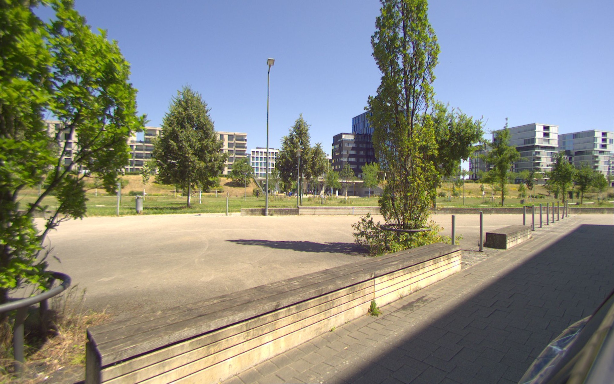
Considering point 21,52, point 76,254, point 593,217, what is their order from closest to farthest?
point 21,52 < point 76,254 < point 593,217

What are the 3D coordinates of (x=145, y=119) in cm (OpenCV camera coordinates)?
(-145, -61, 292)

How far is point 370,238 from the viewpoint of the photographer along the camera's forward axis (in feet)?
24.8

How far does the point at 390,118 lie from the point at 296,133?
2103 centimetres

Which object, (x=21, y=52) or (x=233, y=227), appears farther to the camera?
(x=233, y=227)

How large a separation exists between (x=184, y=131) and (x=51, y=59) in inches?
749

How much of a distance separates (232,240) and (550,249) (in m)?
8.43

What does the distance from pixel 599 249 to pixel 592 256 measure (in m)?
1.37

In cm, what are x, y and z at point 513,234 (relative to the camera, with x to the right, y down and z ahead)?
(566, 118, 853)

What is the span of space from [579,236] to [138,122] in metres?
13.2

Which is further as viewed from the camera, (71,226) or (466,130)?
(466,130)

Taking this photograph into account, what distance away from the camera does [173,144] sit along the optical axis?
19993 millimetres

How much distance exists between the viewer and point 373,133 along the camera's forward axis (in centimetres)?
775

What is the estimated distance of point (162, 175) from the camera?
69.1 feet

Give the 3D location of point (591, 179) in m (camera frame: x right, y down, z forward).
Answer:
(42.09, -1.33, 46.30)

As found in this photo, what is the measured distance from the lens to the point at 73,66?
247cm

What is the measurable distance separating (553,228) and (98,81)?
15546mm

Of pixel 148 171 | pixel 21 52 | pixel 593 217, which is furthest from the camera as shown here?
pixel 148 171

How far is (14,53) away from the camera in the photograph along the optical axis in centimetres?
227

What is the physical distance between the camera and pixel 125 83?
307cm

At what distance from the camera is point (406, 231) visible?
24.3ft

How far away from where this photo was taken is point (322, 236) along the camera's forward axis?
9.77 m

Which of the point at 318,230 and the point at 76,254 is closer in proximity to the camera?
the point at 76,254
